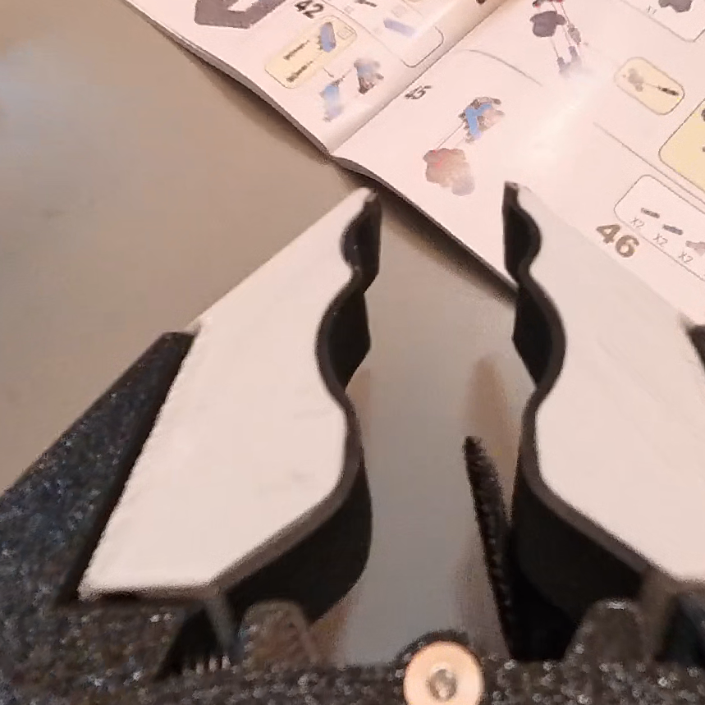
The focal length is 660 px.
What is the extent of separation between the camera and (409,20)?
22.2 cm

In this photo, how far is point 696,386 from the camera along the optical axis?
0.261ft

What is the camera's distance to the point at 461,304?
0.19 meters

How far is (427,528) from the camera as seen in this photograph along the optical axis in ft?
0.57

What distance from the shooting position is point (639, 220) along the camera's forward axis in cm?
18.0

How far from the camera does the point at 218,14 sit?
0.25m

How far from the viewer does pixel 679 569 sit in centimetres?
6.3

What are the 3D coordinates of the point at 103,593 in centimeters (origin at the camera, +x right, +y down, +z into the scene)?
(-2.2, 2.2, 7.0)

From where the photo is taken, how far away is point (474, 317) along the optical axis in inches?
7.47

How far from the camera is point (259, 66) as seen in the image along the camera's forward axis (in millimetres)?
228
